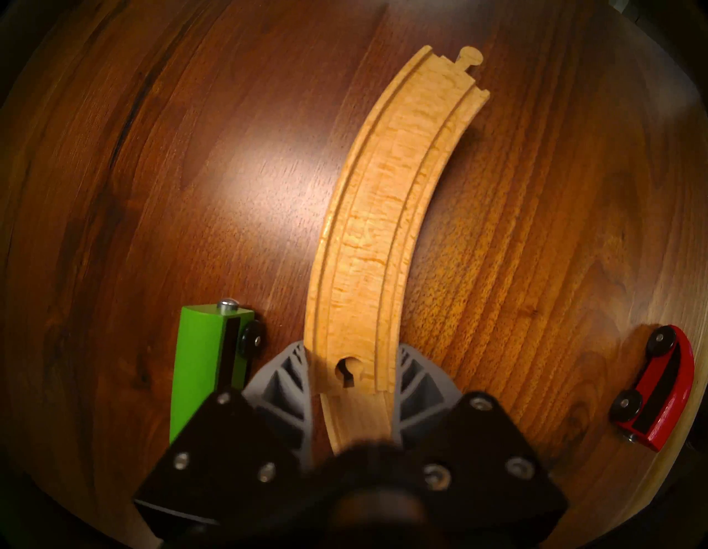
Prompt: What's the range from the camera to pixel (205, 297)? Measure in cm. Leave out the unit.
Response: 14.5

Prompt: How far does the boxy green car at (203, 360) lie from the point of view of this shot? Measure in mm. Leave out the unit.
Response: 105

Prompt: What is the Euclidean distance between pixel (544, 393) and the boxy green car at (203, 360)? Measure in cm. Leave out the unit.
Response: 16.4

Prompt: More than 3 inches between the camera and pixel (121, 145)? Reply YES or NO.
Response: YES

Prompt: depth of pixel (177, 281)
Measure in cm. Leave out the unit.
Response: 14.7

